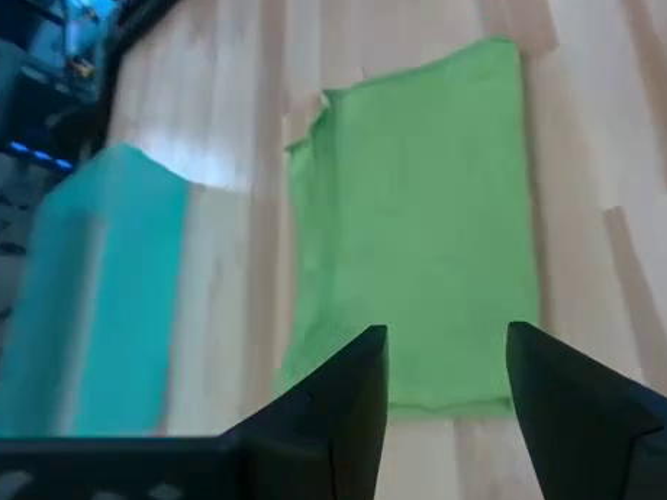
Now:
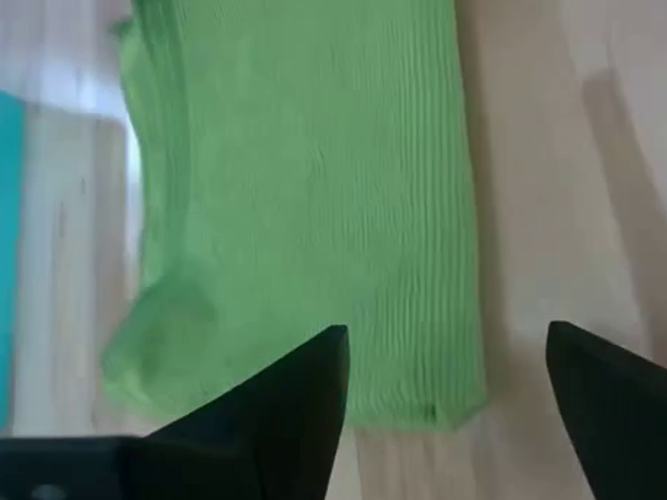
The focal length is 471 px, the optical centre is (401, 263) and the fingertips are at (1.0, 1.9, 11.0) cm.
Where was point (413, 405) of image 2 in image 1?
[497, 397]
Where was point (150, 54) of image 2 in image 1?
[315, 166]
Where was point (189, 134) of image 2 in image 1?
[337, 218]
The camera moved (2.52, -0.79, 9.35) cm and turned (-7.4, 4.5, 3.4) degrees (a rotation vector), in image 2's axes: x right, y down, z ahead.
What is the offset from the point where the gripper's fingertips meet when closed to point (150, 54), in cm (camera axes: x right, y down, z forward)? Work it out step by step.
Same point in image 1: (315, 166)
Lens distortion: small
Without the rotation = (315, 166) rotated by (7.4, -4.5, -3.4) degrees = (264, 105)
Shift in x = 264 - 150 = 114 px
Pixels from centre = 264 - 401 = -137 px
Depth = (focal length * move right - pixels from centre * move ahead) / shift = (471 * 2.52 - (-137) * 9.35) / 114 = (1186.92 - (-1280.95)) / 114 = 2467.87 / 114 = 21.6 cm
Right of the camera ≈ -11.6 cm
Down from the camera ≈ -9.8 cm
From the fingertips = (right, down, depth) - fingertips = (-11.6, -9.8, 21.6) - (1.0, 1.9, 11.0) = (-12.6, -11.7, 10.6) cm
Is that point where the fingertips would close? no
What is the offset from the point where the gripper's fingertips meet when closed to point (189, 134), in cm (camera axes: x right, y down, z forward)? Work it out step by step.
Same point in image 1: (337, 218)
Lens distortion: small
Without the rotation = (337, 218) rotated by (7.4, -4.5, -3.4) degrees = (293, 160)
Shift in x = 293 - 189 = 104 px
Pixels from centre = 293 - 401 = -108 px
Depth = (focal length * move right - pixels from centre * move ahead) / shift = (471 * 2.52 - (-108) * 9.35) / 104 = (1186.92 - (-1009.8)) / 104 = 2196.72 / 104 = 21.1 cm
Right of the camera = (x - centre x) * depth / focal length = (189 - 401) * 21.1 / 471 = -9.5 cm
Down from the camera = (y - centre y) * depth / focal length = (134 - 263) * 21.1 / 471 = -5.8 cm
From the fingertips = (right, down, depth) - fingertips = (-9.5, -5.8, 21.1) - (1.0, 1.9, 11.0) = (-10.5, -7.7, 10.1) cm
Is that point where the fingertips would close? no
